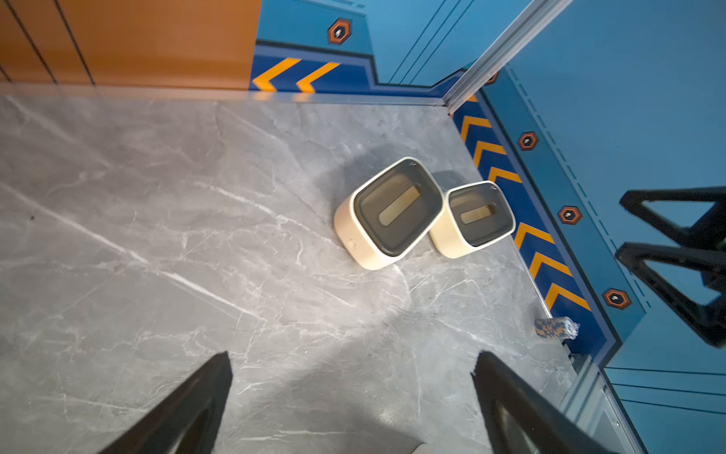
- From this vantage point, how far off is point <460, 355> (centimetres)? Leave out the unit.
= 45.0
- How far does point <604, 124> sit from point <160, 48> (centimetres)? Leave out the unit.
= 79.8
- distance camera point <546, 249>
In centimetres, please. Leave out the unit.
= 66.4
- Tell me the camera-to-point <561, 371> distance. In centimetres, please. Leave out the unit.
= 56.1
